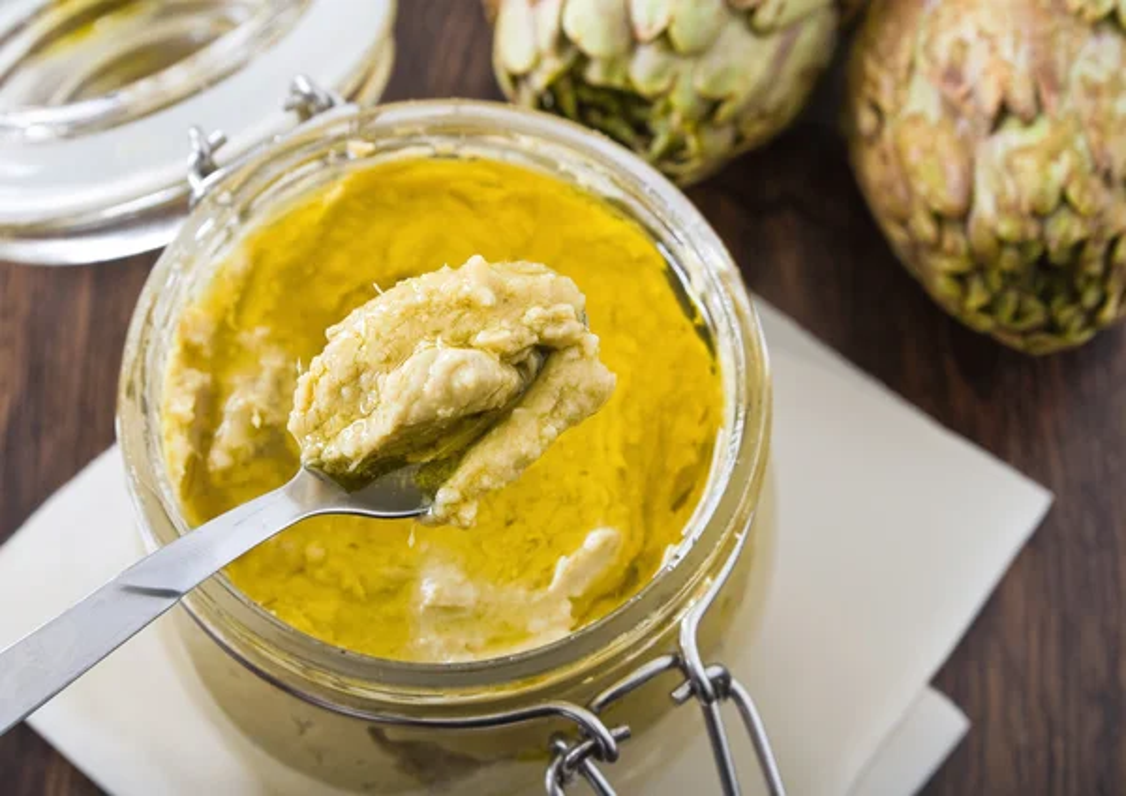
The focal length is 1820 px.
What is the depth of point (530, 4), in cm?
34.1
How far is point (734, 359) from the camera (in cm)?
27.2
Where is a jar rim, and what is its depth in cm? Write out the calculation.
Position in the image: (704, 517)
Opposite edges: (130, 466), (760, 342)
Size in pixels = sqrt((760 - 130)^2 + (466 - 342)^2) = 642 px
Actual size: about 9.5 cm
Depth = focal length * actual size / size in pixels = 1820 * 9.5 / 642 = 26.9 cm
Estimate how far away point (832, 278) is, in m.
0.362
